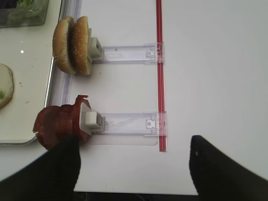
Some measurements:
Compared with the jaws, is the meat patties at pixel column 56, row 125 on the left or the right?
Pretty sure it's left.

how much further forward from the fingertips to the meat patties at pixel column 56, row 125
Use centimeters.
Around 14.5 cm forward.

